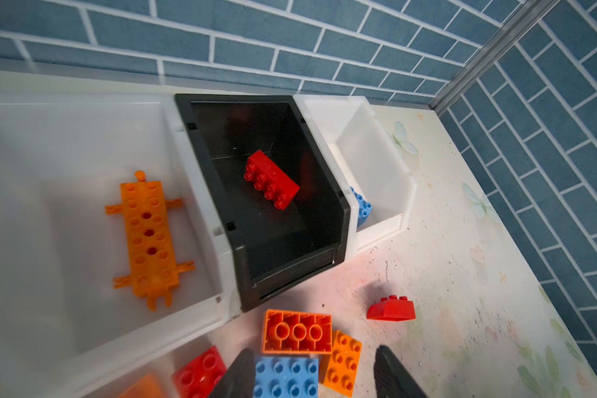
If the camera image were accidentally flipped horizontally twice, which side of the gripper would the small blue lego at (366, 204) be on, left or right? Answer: right
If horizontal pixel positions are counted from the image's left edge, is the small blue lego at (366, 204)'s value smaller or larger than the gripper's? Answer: larger
